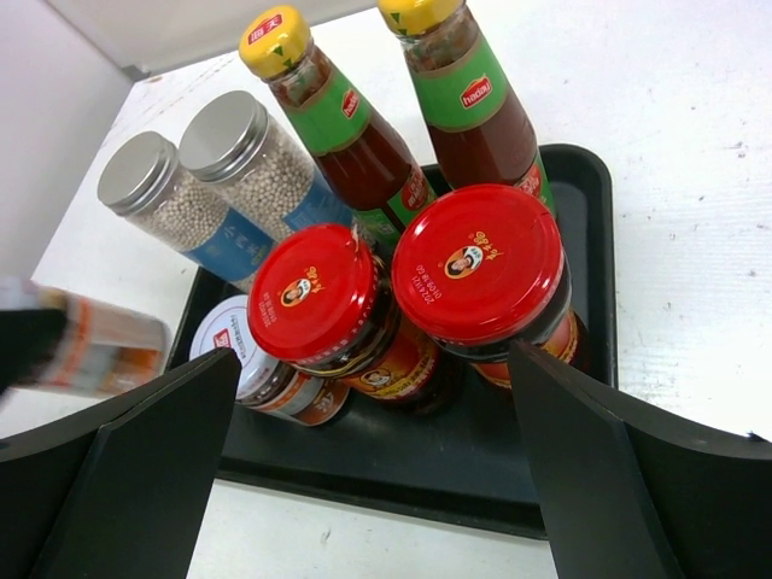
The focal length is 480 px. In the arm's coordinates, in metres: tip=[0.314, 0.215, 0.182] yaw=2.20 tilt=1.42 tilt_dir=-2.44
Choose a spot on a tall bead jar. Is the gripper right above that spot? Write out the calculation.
Tall bead jar: pixel (146, 186)
Where the gripper would land: (504, 450)
Error right in the picture ≈ -0.159 m
Error up in the picture ≈ 0.144 m
Picture right, in the arm's axes = (cos(yaw), sin(yaw)) = (cos(2.20), sin(2.20)) = (-0.589, 0.808)
Picture up, in the arm's axes = (-sin(yaw), cos(yaw)) = (-0.808, -0.589)
Move = error right · picture right + error up · picture up = -0.159 · (-0.589, 0.808) + 0.144 · (-0.808, -0.589) = (-0.023, -0.213) m
New position = tip + move = (0.314, 0.215) + (-0.023, -0.213) = (0.291, 0.002) m
Distance to move = √((-0.023)² + (-0.213)²) = 0.214 m
Lined up (within 0.02 m)? 0.214 ≥ 0.02, so no
